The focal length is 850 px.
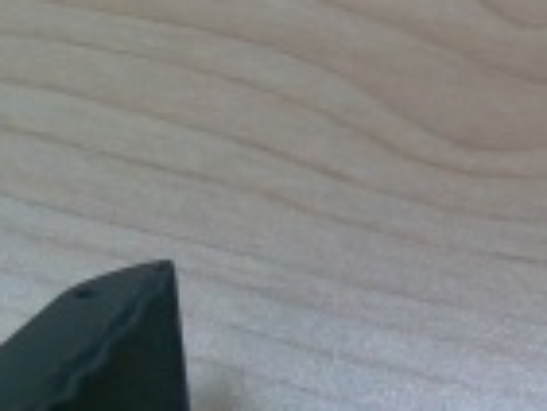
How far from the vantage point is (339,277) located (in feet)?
0.369

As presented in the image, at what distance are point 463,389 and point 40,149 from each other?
0.234ft

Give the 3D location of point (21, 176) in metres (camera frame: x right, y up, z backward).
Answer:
(-0.035, 0.004, -0.130)

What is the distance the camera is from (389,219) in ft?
0.380

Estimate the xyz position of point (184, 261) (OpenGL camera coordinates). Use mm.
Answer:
(-11, -8, -118)

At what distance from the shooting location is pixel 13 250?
0.406 feet

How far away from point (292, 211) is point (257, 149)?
1.2 centimetres

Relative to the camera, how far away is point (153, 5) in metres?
0.145

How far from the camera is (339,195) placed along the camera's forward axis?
119 mm

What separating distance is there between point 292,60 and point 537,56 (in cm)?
3.8

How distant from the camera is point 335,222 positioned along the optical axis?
4.61 inches

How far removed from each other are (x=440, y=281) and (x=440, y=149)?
0.021m

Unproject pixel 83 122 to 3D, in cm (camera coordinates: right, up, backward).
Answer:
(-2.7, 1.2, -13.4)

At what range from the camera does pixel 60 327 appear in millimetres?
79

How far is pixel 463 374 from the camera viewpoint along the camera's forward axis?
4.02 inches

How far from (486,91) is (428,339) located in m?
0.041

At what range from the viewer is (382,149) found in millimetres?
122

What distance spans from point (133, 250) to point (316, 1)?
1.99 inches
